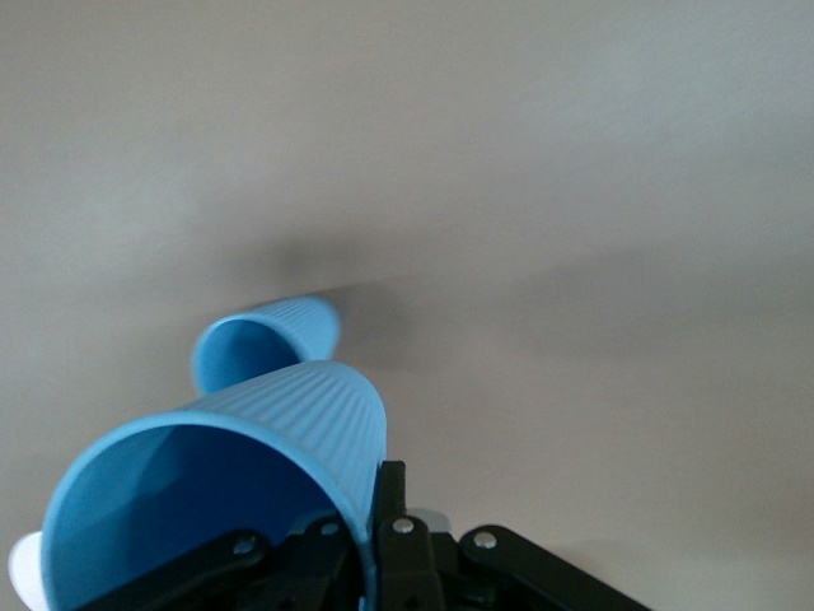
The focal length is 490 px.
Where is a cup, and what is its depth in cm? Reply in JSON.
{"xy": [284, 446], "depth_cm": 11.5}
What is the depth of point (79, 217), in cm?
41.3
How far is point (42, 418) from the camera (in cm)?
47.6
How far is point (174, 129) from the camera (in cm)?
38.1
